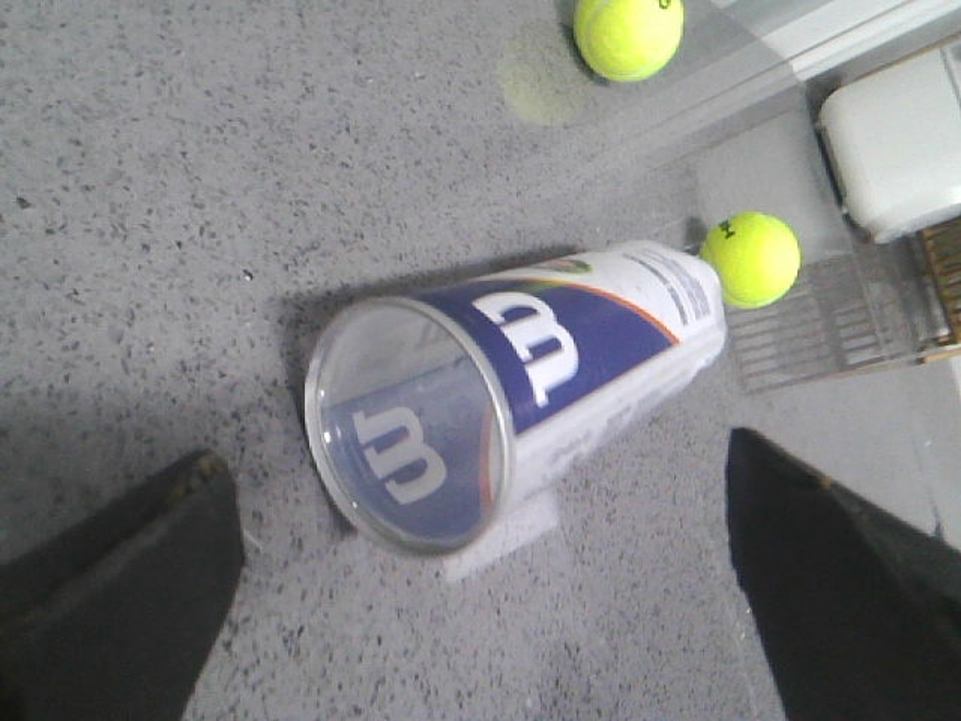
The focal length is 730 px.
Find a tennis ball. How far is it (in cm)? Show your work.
Pixel: (628, 38)
Endpoints: (575, 40), (679, 40)
Apparent size = 679 − 575 = 104 px
Actual size ≈ 6.2 cm
Distance from the camera = focal length × actual size ÷ apparent size = 730 × 6.2 ÷ 104 = 43.5 cm
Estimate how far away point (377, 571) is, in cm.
23.6
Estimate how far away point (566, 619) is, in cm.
30.4
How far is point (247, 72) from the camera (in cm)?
25.1
